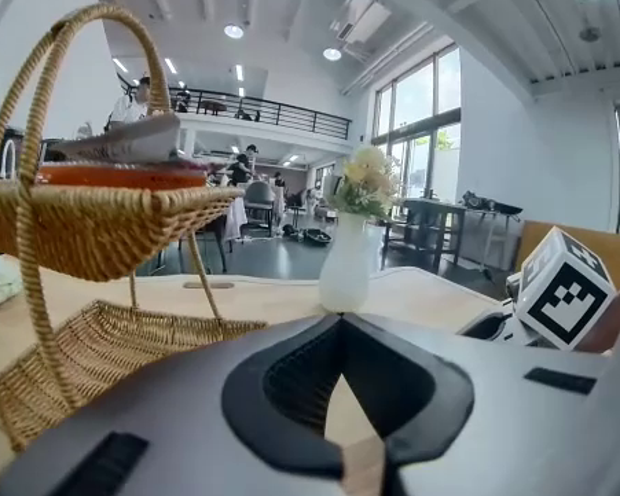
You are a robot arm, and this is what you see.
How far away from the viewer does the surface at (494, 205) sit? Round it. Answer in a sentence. The camera is 1.8 metres from the surface at (494, 205).
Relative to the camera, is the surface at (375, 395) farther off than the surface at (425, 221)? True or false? false
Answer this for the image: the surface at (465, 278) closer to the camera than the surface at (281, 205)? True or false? true
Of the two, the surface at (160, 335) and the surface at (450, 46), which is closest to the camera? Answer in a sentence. The surface at (160, 335) is nearer the lens.
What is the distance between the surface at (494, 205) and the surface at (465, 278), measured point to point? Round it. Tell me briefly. About 0.9 metres apart.
